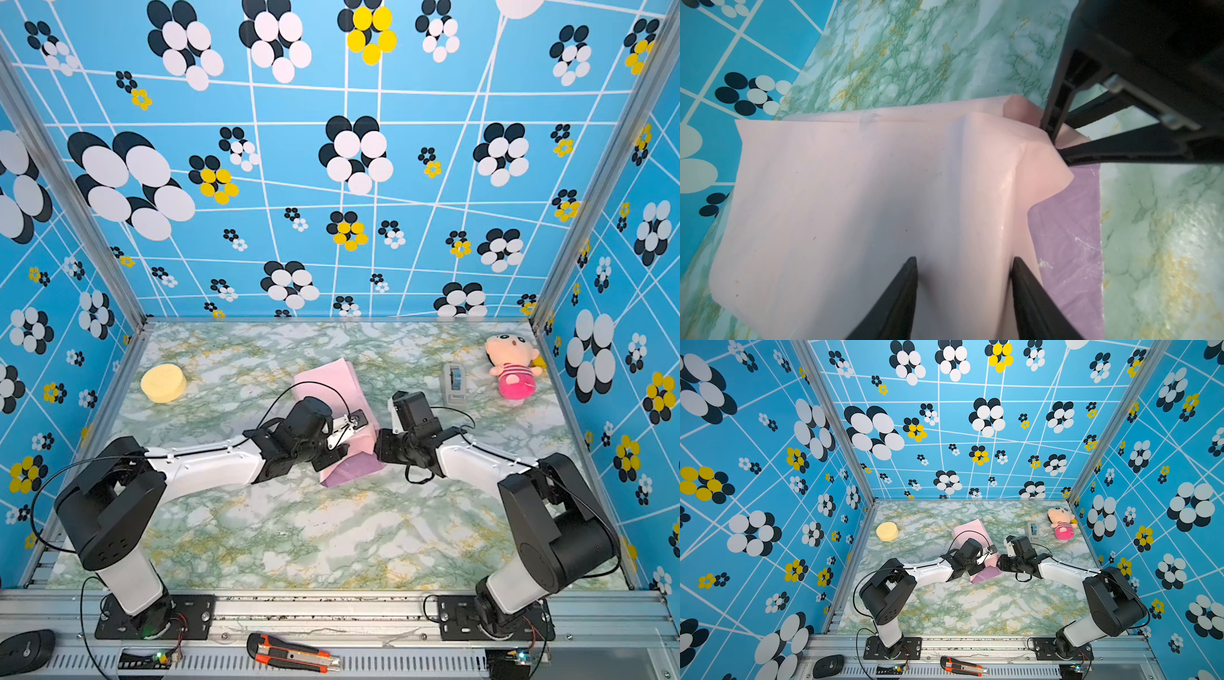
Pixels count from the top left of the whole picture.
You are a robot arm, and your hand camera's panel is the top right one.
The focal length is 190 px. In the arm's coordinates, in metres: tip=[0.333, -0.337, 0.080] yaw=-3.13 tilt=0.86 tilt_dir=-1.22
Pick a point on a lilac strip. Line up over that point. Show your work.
Lilac strip: pixel (1068, 235)
Where the gripper would land: (962, 267)
Gap right in the image ≈ 0.058 m
Gap up in the image ≈ 0.011 m
Image right, in the arm's axes = (cos(yaw), sin(yaw)) = (cos(-3.13), sin(-3.13)) = (-1.000, -0.012)
Image up, in the arm's axes = (-sin(yaw), cos(yaw)) = (0.012, -1.000)
Move = gap right * image right + gap up * image up = 0.058 * (-1.000, -0.012) + 0.011 * (0.012, -1.000) = (-0.058, -0.012) m
Goal = tip + move = (0.333, -0.337) + (-0.058, -0.012) = (0.275, -0.349) m
Distance to move = sqrt((-0.058)^2 + (-0.012)^2) = 0.059 m
Lined up already (within 0.02 m)? 0.059 >= 0.02, so no
